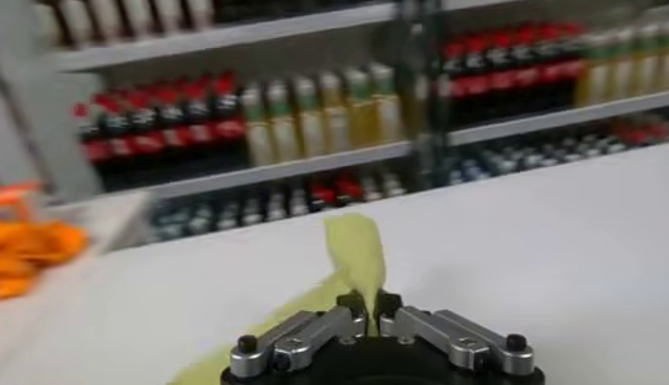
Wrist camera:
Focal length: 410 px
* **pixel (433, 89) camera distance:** 0.994 meters
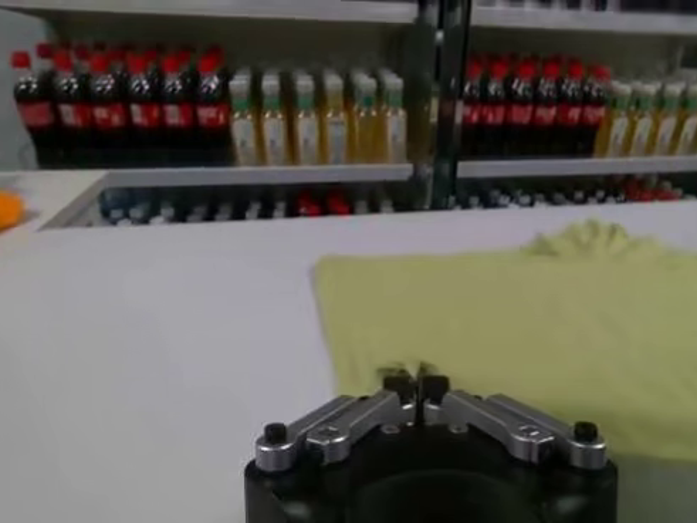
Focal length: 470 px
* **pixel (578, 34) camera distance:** 1.392 meters
